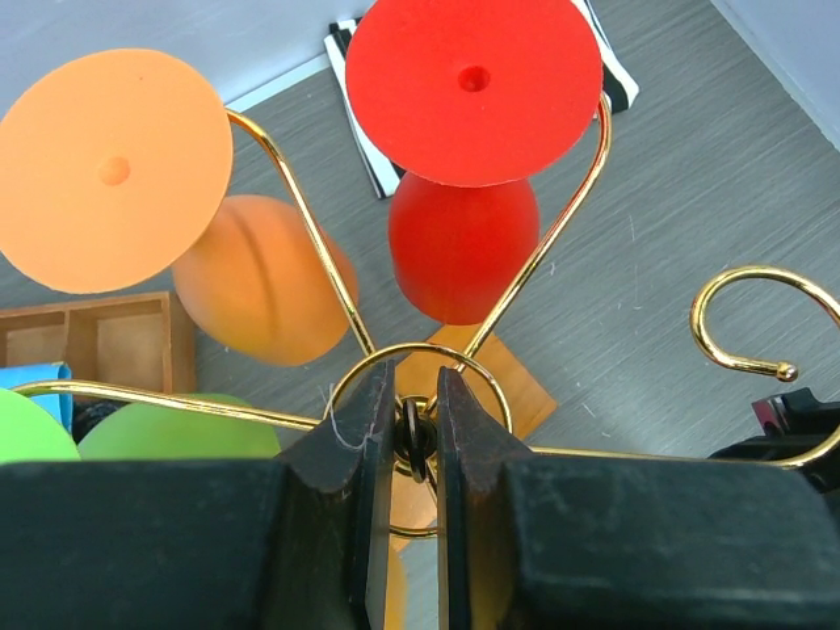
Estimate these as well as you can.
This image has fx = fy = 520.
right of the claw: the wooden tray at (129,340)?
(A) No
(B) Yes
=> A
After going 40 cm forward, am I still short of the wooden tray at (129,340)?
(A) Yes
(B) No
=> B
